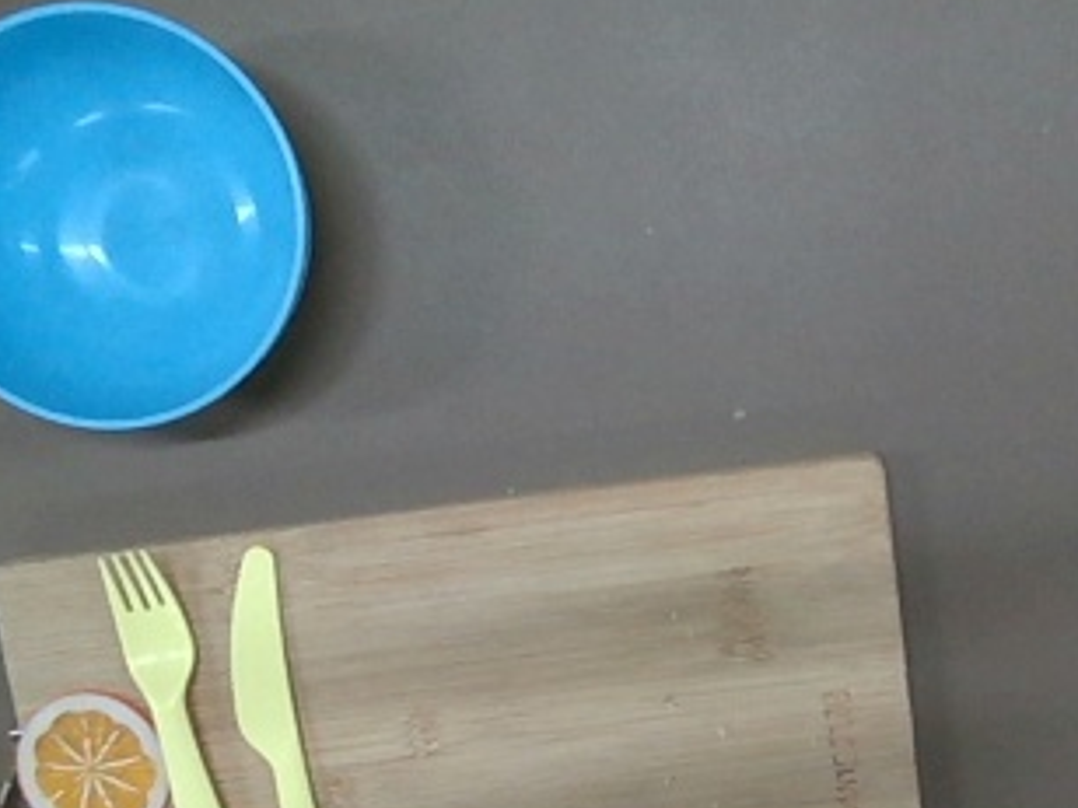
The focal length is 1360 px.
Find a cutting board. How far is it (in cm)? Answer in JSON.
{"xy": [607, 725], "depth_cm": 50.3}
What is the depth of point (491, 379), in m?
0.496
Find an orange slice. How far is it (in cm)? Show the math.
Position in the image: (85, 767)
Edge pixels: (19, 767), (162, 767)
Apparent span = 162 - 19 = 143 px
Physical span ≈ 5.4 cm
Distance from the camera = focal length × physical span / apparent span = 1360 × 5.4 / 143 = 51.4 cm
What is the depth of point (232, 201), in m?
0.473
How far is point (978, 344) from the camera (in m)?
0.492
